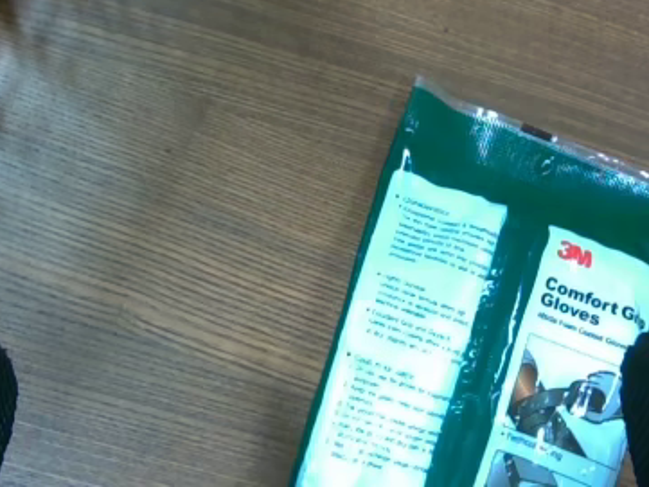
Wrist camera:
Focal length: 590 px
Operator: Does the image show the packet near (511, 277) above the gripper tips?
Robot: Yes
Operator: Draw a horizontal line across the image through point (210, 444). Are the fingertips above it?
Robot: Yes
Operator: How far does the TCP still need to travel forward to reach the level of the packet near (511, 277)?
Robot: Around 12.6 centimeters
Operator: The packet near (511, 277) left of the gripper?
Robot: No
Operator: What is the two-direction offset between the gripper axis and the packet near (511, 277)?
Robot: Right by 7.9 centimeters, down by 7.6 centimeters
